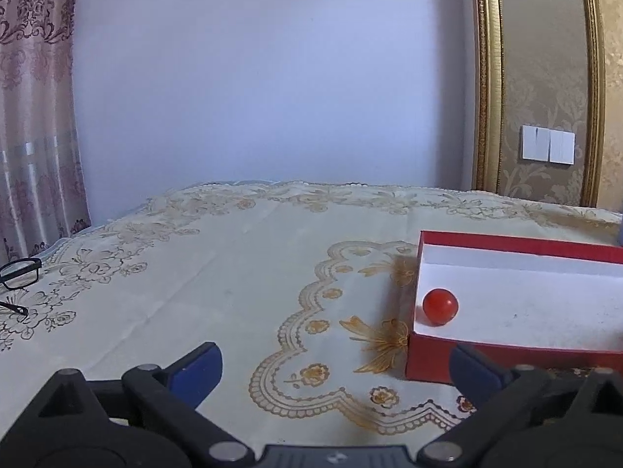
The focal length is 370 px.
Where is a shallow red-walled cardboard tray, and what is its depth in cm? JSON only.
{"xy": [538, 302], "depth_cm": 28.6}
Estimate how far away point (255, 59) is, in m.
0.879
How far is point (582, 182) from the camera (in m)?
0.864
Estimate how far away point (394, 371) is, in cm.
22.2
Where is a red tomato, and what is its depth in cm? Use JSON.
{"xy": [440, 304], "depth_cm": 25.9}
